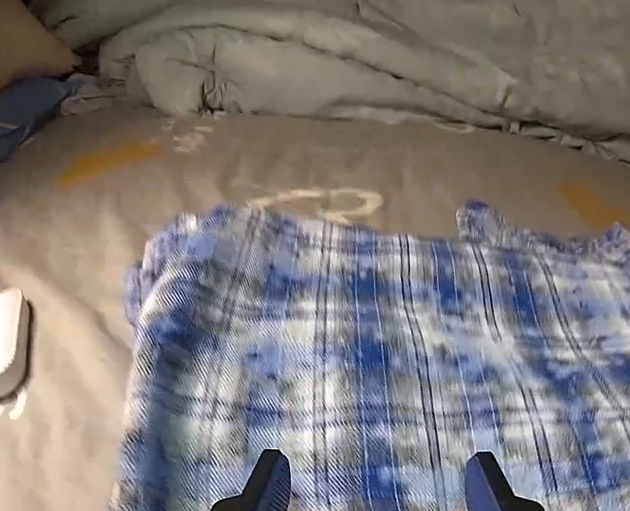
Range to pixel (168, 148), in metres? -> approximately 0.505 m
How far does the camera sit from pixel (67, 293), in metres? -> approximately 0.255 m
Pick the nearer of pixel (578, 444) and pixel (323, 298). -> pixel (578, 444)
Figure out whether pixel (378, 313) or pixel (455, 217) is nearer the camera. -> pixel (378, 313)
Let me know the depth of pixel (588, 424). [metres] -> approximately 0.138 m
